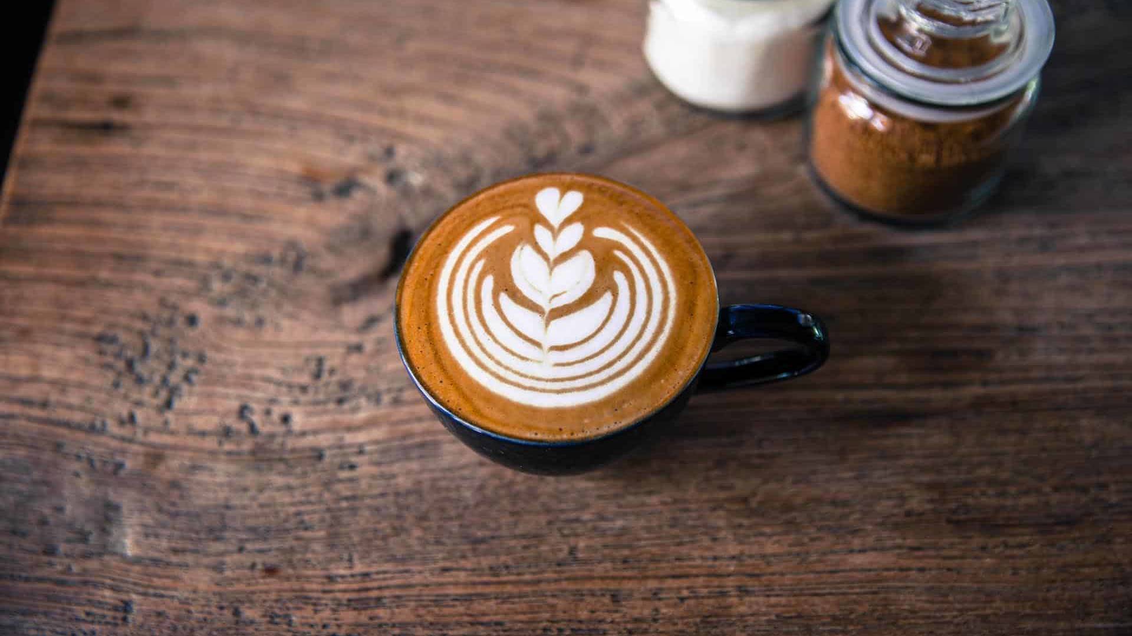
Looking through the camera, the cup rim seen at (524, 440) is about 35 centimetres away.
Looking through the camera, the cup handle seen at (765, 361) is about 38 centimetres away.
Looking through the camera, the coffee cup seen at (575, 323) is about 37 centimetres away.
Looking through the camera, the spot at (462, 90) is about 47 centimetres away.
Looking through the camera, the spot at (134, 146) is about 47 centimetres away.
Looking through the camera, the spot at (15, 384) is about 42 centimetres away.
